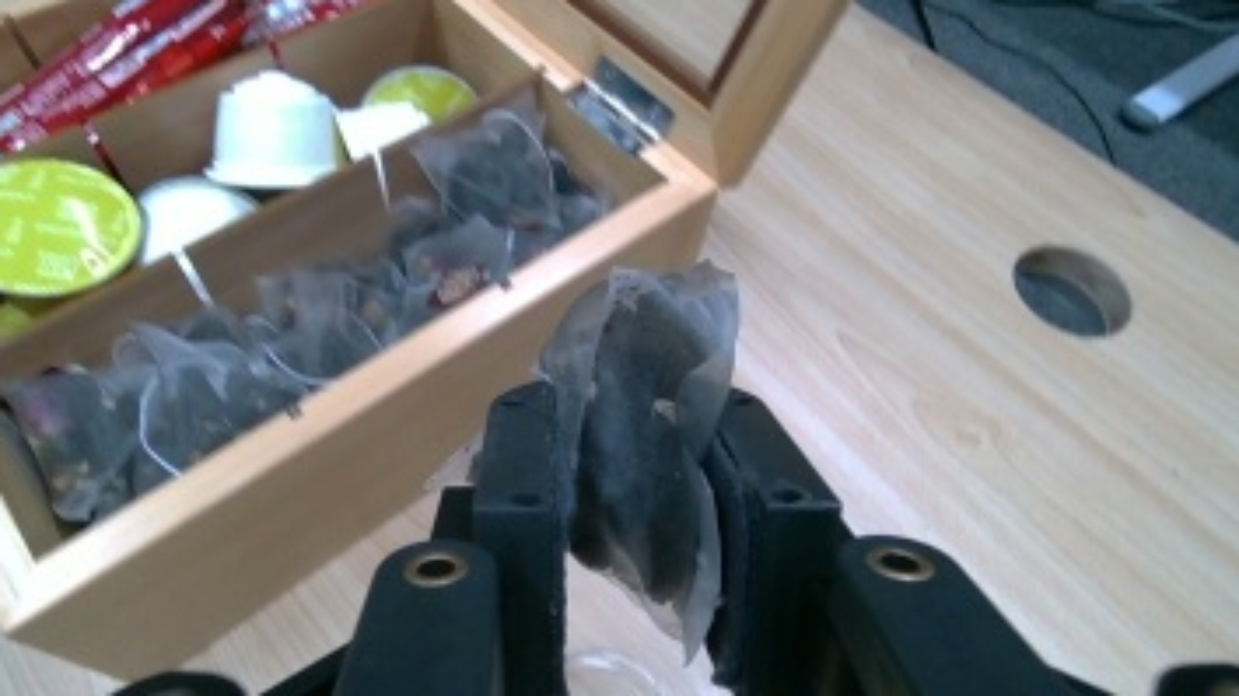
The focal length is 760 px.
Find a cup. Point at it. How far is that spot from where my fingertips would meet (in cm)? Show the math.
Where the fingertips would meet: pixel (615, 432), depth ~ 11.2 cm
Cup: pixel (274, 117), depth ~ 25.6 cm
Forward = object depth - fingertip depth = 25.6 - 11.2 = 14.4 cm
Right of the fingertips ~ -10.4 cm
Down from the fingertips ~ -9.8 cm
Total distance = sqrt(forward**2 + right**2 + down**2) = sqrt(14.4**2 + (-10.4)**2 + (-9.8)**2) = 20.3 cm
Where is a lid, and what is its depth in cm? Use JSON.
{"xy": [40, 218], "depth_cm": 23.3}
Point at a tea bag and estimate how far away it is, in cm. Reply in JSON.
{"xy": [656, 414], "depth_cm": 9.0}
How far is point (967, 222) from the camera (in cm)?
34.4
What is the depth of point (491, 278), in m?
0.242
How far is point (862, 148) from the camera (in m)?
0.366
